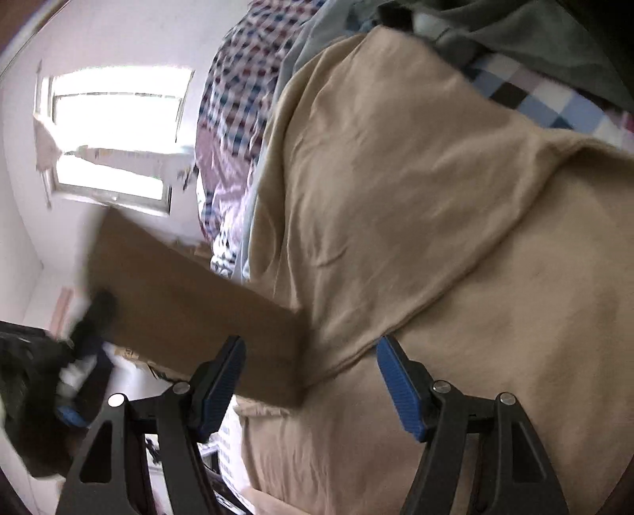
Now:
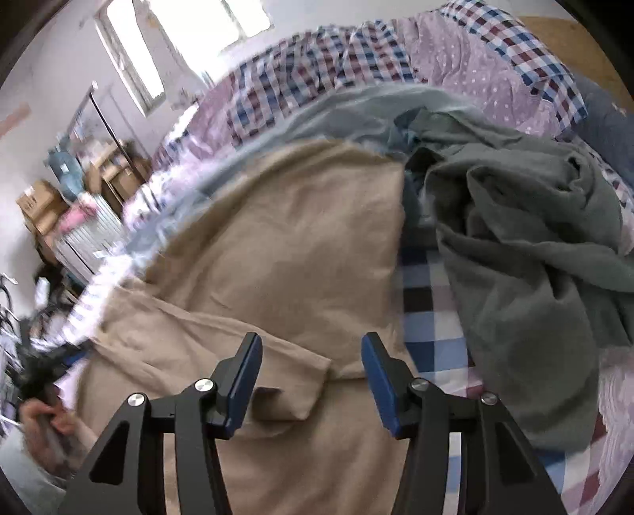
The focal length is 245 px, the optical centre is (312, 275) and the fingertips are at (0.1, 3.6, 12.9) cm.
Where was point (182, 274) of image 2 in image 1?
[280, 280]
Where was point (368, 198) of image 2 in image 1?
[378, 54]
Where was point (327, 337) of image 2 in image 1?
[468, 178]
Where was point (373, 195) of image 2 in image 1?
[379, 50]
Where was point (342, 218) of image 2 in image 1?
[374, 79]
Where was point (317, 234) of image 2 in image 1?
[366, 110]
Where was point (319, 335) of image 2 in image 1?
[458, 184]
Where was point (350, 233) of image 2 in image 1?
[392, 80]
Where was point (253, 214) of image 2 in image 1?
[297, 159]
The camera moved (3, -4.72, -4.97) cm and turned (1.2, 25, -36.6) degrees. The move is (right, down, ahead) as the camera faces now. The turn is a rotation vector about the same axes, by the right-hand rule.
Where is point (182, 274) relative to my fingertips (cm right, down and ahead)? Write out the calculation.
Same point in image 1: (280, 280)
Lens distortion: noticeable, but triangulation still works here
Without the rotation = (280, 280) rotated by (-1.2, -25, 36.6) degrees = (167, 225)
Disparity in y = 225 - 274 = -49 px
Pixels from centre = 225 - 275 = -50 px
Depth = (focal length * move down - pixels from centre * move ahead) / disparity = (245 * (-4.72) - (-50) * (-4.97)) / (-49) = (-1156.4 - 248.5) / (-49) = -1404.9 / (-49) = 28.7 cm
Right of the camera ≈ -16.9 cm
Down from the camera ≈ -0.1 cm
From the fingertips = (right, down, depth) - fingertips = (-16.9, -0.1, 28.7) - (0.1, 3.6, 12.9) = (-17.0, -3.7, 15.8) cm
If I closed now, would that point be between the fingertips? no
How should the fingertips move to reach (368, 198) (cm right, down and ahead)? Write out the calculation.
Same point in image 1: (378, 54)
Lens distortion: too large to triangulate
Depth by eye ≈ 19.5 cm
Right of the camera ≈ 4.7 cm
Down from the camera ≈ -6.4 cm
From the fingertips = (right, down, depth) - fingertips = (4.7, -6.4, 19.5) - (0.1, 3.6, 12.9) = (4.6, -10.0, 6.6) cm
If I closed now, would that point be between the fingertips? no
